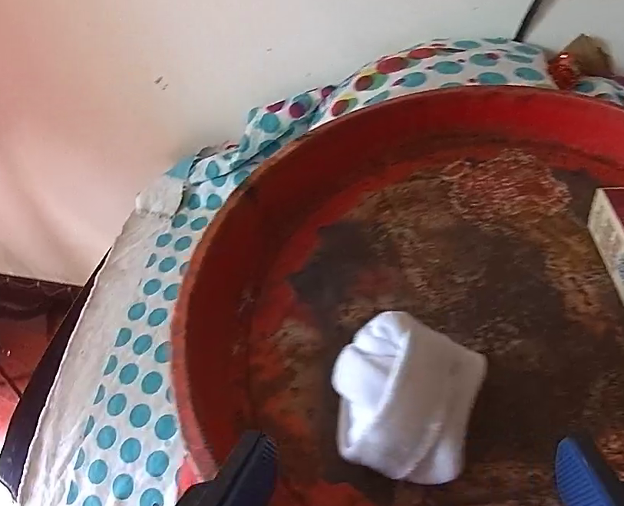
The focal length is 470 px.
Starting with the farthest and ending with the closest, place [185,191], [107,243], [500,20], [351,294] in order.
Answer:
[107,243] → [185,191] → [500,20] → [351,294]

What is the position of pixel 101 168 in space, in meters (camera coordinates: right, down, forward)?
(-0.373, -0.153, 0.762)

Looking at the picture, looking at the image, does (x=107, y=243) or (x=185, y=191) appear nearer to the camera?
(x=185, y=191)

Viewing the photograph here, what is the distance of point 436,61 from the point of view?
0.37m

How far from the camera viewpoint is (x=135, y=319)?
486 millimetres

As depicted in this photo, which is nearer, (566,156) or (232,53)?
(566,156)

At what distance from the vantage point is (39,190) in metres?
0.89

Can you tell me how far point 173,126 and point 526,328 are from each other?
0.57 metres

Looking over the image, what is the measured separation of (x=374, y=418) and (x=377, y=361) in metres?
0.02

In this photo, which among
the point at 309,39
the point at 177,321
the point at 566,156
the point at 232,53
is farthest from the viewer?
the point at 232,53

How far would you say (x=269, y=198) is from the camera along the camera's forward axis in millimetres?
273

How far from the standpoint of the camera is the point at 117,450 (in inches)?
14.81

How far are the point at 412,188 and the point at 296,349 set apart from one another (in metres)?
0.13

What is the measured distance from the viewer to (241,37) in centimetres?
50.6

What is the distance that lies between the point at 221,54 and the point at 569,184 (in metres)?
0.43

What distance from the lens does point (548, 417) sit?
168 mm

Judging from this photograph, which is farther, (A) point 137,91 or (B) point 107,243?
(B) point 107,243

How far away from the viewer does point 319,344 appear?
223 millimetres

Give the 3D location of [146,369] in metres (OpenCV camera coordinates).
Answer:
(-0.167, 0.108, 0.435)

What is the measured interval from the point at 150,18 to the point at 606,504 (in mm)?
631

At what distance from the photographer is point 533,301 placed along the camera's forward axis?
211 mm

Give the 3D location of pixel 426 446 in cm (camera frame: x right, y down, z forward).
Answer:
(3.7, 6.6, 14.7)

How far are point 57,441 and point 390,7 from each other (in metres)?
0.54
